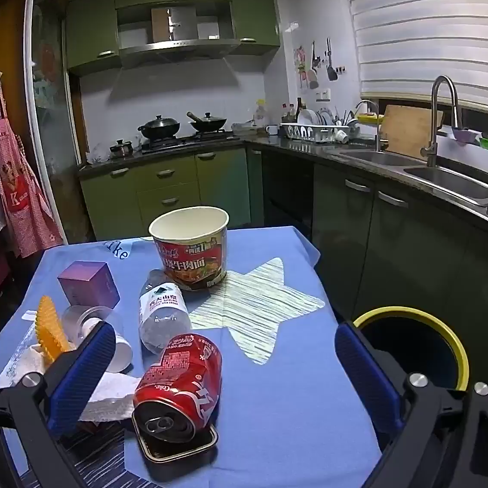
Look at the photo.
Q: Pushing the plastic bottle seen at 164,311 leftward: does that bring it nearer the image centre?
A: No.
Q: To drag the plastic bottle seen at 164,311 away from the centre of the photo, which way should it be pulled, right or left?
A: Left.
